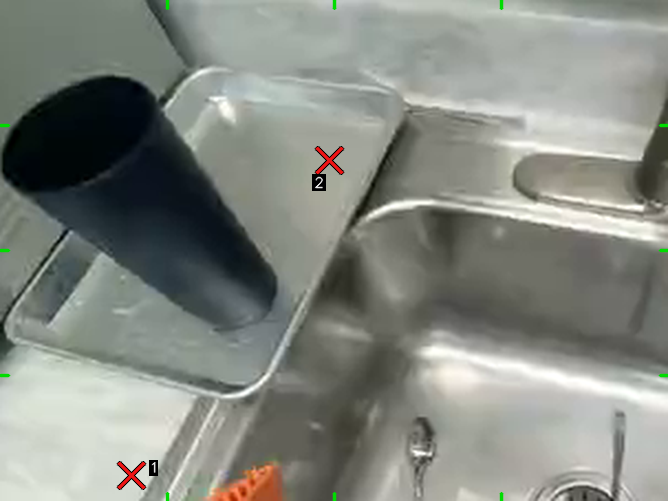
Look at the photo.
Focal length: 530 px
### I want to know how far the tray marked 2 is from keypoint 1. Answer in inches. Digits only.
12.2

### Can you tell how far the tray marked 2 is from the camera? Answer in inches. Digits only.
21.1

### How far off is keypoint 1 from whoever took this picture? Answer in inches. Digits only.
15.9

